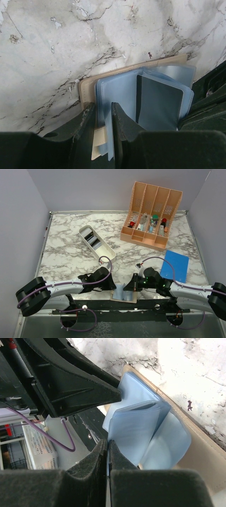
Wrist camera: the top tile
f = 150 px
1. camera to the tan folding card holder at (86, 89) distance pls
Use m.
0.141
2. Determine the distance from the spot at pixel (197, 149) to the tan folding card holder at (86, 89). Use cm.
11.7
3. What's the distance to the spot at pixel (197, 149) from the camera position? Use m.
0.032
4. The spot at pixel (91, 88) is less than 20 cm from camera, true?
Yes
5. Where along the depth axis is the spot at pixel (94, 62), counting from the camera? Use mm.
141
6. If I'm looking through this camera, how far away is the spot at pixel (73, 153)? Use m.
0.065
